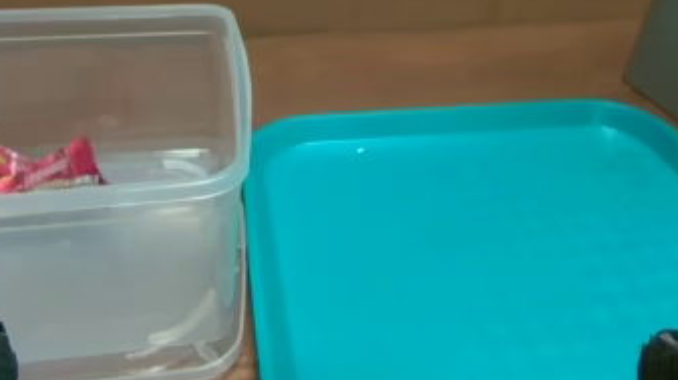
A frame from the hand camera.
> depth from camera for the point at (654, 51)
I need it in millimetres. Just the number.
528
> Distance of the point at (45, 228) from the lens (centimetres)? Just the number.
24
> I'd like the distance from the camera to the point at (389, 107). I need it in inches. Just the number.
20
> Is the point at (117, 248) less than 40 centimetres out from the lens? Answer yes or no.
yes
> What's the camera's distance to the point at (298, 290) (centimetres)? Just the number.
34
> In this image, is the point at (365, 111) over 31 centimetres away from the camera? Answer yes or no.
yes
